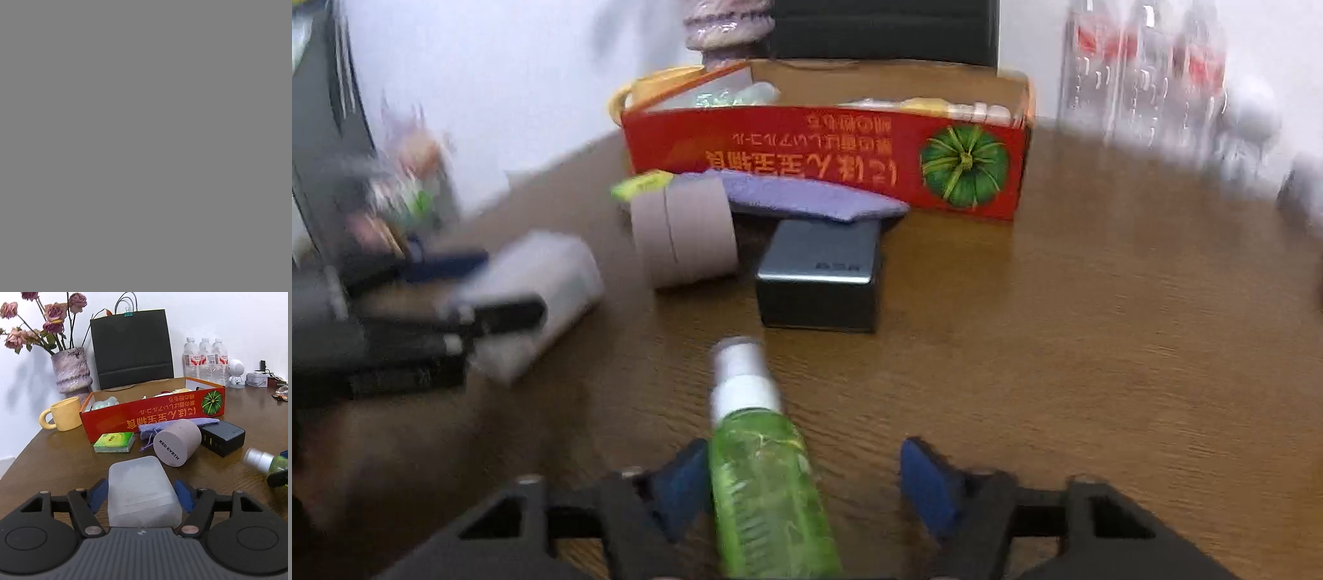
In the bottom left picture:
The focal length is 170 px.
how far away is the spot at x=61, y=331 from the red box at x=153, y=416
38.7 centimetres
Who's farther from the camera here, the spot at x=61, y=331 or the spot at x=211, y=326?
the spot at x=211, y=326
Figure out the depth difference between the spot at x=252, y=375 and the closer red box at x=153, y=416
30.1 centimetres
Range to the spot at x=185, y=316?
54.0 centimetres
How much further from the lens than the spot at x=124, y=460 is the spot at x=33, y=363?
26.7 centimetres
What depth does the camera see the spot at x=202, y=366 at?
59.3 centimetres
